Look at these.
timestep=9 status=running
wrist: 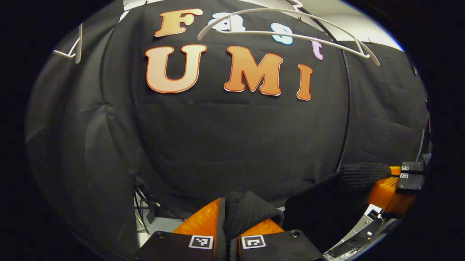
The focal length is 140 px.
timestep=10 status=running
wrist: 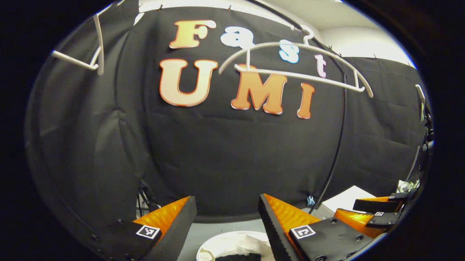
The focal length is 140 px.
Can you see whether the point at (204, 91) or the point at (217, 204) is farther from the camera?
The point at (217, 204) is more distant.
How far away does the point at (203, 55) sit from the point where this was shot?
I'd estimate 26.3 in.
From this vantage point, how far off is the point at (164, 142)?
28.8 in.
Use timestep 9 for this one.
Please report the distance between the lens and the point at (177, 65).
It's roughly 23.3 in from the lens.
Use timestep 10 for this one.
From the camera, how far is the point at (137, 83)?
Approximately 24.0 in.
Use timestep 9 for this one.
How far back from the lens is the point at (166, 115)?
25.6 in or so.
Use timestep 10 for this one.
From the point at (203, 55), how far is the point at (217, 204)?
I get 45.0 in.
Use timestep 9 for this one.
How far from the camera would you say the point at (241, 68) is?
Its depth is about 26.4 in.
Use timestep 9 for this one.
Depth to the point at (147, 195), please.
It's about 27.5 in away.
